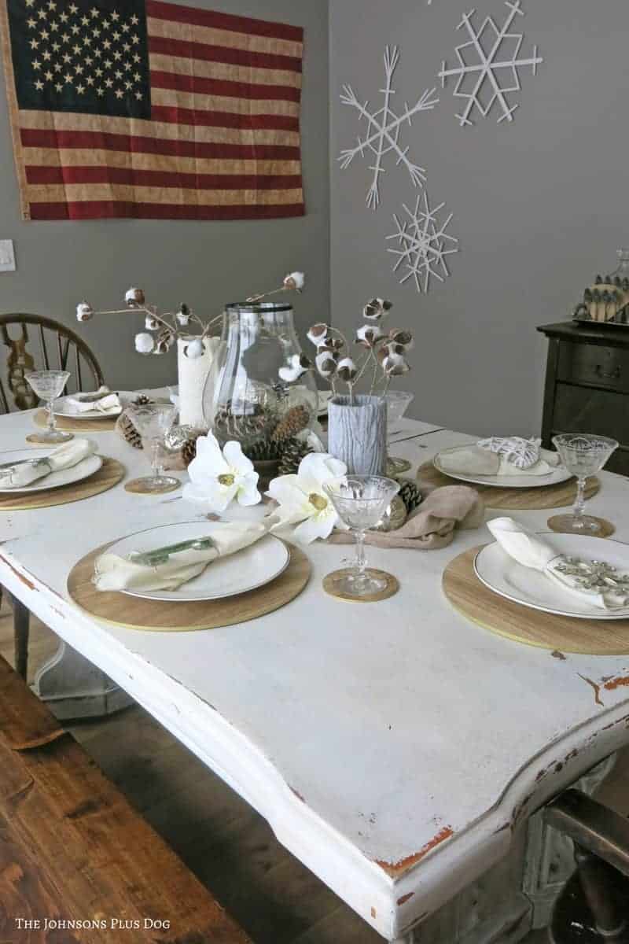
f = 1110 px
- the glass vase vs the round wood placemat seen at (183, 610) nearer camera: the round wood placemat
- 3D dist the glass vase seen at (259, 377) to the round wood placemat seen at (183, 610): 1.8 ft
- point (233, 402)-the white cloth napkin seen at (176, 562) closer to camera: the white cloth napkin seen at (176, 562)
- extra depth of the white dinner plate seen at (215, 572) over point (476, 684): 0.9 ft
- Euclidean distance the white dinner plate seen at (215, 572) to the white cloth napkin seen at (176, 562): 0.2 ft
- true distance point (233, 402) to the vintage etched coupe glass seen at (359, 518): 1.6 ft
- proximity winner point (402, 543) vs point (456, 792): point (456, 792)
